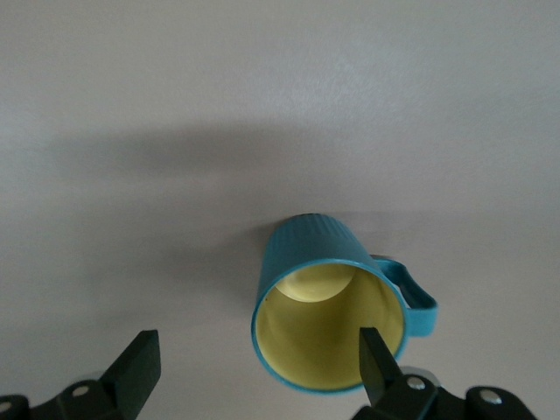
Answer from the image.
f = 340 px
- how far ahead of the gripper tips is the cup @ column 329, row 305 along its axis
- About 8.7 cm, forward only.
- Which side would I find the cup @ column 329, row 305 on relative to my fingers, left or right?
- Right, I think.
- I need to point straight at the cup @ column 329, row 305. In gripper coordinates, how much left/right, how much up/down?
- It's 4.7 cm to the right and 2.1 cm down.
